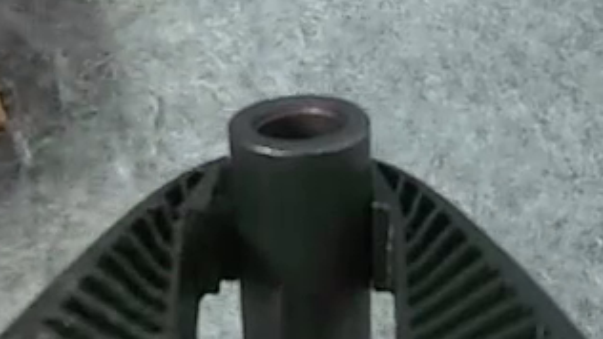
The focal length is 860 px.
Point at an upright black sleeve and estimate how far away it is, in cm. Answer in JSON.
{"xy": [302, 242], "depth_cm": 12.3}
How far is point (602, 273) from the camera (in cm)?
28.5
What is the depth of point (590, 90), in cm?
29.3
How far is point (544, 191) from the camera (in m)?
0.289
